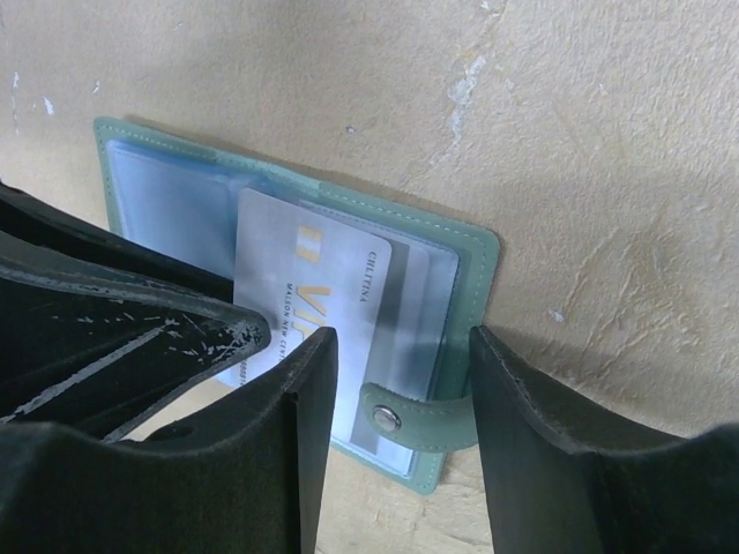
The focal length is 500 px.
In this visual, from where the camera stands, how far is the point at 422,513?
0.194m

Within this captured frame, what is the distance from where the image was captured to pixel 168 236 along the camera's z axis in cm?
19.7

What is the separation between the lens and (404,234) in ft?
0.483

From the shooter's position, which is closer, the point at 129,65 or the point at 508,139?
the point at 508,139

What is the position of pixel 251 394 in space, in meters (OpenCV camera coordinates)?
(-0.022, 0.022, 0.095)

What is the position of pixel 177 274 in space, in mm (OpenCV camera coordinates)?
(-63, -1, 171)

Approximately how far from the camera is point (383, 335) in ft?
0.524

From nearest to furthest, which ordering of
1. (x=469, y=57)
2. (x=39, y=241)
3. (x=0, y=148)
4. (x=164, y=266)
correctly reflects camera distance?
1. (x=469, y=57)
2. (x=39, y=241)
3. (x=164, y=266)
4. (x=0, y=148)

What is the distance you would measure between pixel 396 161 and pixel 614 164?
5.9cm

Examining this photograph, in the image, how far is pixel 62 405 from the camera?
13.9 centimetres

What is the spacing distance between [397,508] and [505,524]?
0.385 ft

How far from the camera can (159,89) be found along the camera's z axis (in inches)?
7.24

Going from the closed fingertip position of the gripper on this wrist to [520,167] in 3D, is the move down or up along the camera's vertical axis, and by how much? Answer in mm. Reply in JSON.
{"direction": "up", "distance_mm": 46}

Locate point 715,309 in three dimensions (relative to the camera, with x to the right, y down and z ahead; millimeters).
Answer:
(82, 8, 113)

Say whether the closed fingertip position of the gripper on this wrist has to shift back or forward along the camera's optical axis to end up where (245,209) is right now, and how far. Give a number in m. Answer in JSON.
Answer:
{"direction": "forward", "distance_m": 0.021}

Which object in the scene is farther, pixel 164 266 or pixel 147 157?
pixel 147 157

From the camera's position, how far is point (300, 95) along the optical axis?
6.03 inches

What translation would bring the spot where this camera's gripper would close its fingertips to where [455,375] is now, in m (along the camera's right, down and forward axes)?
(0.017, 0.013, 0.005)

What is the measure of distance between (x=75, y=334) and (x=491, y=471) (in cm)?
11.1

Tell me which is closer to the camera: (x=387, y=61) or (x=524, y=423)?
(x=524, y=423)

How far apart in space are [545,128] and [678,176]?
0.032 meters

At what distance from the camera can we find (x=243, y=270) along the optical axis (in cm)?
17.8

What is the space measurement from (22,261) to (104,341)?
32 mm

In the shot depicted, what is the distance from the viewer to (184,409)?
25.6 cm

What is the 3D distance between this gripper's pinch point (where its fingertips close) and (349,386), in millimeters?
36

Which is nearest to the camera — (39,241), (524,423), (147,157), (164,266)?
(524,423)

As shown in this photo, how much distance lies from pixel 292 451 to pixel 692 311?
98 mm
